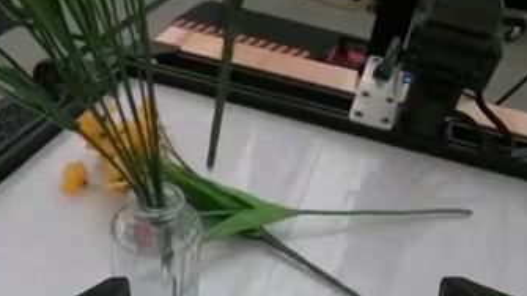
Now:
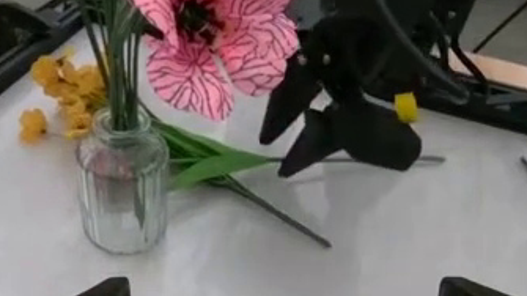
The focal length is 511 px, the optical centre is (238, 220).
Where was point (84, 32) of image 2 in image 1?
[122, 86]
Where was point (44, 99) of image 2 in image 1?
[86, 153]
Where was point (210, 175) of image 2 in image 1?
[243, 228]
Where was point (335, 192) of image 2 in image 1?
[365, 245]
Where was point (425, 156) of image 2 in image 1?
[452, 209]
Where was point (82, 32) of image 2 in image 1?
[120, 86]
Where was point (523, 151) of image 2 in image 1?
out of view
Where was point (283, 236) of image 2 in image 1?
[314, 288]
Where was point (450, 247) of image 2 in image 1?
out of view
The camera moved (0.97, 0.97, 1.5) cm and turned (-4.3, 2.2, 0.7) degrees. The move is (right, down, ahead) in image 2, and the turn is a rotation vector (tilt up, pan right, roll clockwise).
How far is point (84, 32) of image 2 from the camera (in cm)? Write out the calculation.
Match in image 1: (122, 86)
Lens distortion: small
Corrected for the turn = (122, 86) rotated by (4.3, -2.2, -0.7) degrees = (96, 44)
Shift in x = 96 - 84 = 12 px
Pixels from centre = 96 - 238 = -142 px
Depth = (focal length * move right - pixels from centre * move ahead) / shift = (511 * 0.97 - (-142) * 1.5) / 12 = (495.67 - (-213)) / 12 = 708.67 / 12 = 59.1 cm
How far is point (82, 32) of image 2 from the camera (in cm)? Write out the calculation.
Match in image 1: (120, 86)
Lens distortion: small
Corrected for the turn = (120, 86) rotated by (4.3, -2.2, -0.7) degrees = (94, 44)
Shift in x = 94 - 82 = 12 px
Pixels from centre = 94 - 238 = -144 px
Depth = (focal length * move right - pixels from centre * move ahead) / shift = (511 * 0.97 - (-144) * 1.5) / 12 = (495.67 - (-216)) / 12 = 711.67 / 12 = 59.3 cm
